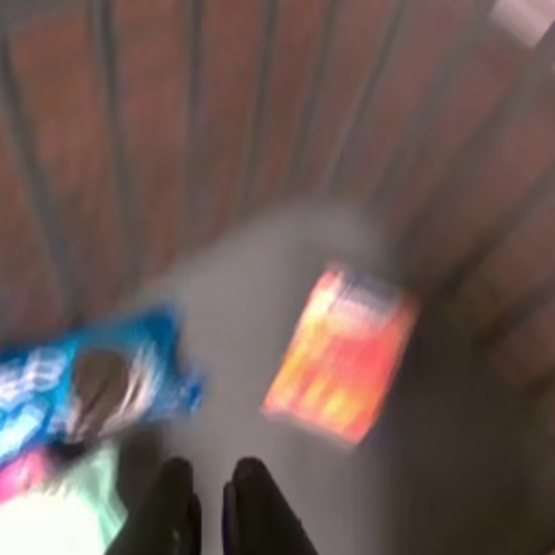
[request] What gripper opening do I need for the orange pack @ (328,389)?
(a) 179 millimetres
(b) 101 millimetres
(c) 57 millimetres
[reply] (c) 57 millimetres
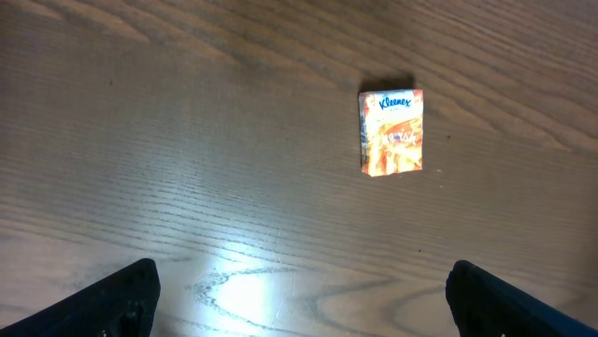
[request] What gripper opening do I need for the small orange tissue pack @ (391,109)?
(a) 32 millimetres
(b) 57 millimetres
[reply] (b) 57 millimetres
